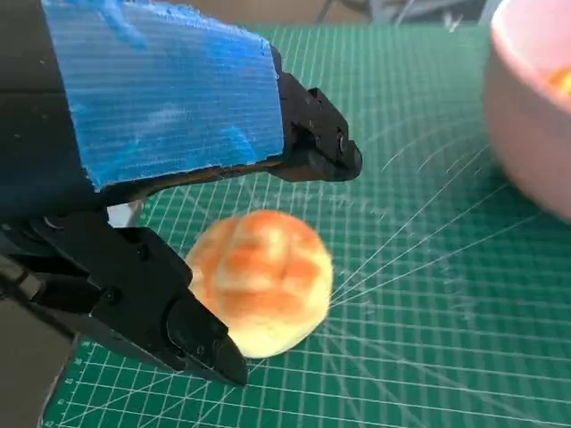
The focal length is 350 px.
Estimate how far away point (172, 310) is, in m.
0.085
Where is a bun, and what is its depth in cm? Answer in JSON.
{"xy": [260, 279], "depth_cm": 15.5}
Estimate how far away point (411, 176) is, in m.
0.250
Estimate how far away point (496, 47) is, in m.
0.169
